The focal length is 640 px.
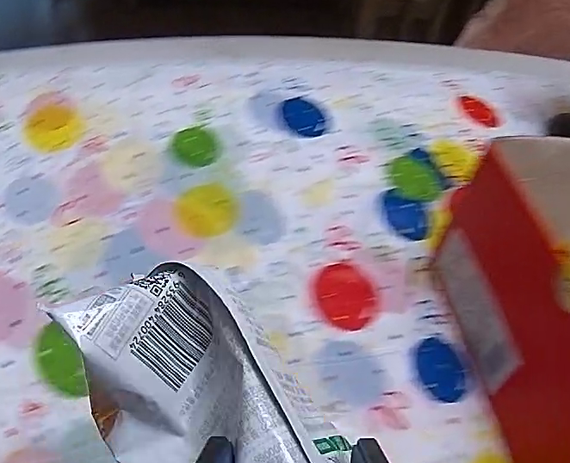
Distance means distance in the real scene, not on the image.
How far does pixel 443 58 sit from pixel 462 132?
0.13 metres

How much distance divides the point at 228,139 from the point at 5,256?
0.19 metres

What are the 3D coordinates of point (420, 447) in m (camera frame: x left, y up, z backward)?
(-0.075, -0.119, -0.336)

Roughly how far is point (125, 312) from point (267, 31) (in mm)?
1996

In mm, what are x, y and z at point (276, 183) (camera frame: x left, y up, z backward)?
(6, 34, -462)

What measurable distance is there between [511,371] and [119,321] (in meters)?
0.25

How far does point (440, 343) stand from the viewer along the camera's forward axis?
1.275ft

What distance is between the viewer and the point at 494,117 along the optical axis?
587 millimetres

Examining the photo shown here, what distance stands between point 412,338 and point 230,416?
0.831 feet

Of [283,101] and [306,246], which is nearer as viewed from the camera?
[306,246]

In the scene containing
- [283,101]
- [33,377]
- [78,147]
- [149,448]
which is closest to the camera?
[149,448]

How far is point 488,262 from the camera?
0.36 metres

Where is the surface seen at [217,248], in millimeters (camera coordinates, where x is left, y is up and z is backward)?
(43, -10, -409)

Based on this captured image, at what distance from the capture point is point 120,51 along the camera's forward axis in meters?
0.55

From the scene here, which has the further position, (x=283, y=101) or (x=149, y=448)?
(x=283, y=101)

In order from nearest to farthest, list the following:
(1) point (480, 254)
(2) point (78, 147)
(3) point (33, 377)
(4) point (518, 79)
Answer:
1. (3) point (33, 377)
2. (1) point (480, 254)
3. (2) point (78, 147)
4. (4) point (518, 79)

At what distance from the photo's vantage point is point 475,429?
350 mm

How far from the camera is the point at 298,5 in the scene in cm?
220.5

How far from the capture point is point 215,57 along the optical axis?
0.57m

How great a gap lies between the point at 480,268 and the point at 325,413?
126 mm

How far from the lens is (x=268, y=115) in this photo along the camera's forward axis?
0.52 metres

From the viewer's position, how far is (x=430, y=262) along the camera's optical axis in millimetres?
433

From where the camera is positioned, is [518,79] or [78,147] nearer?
[78,147]
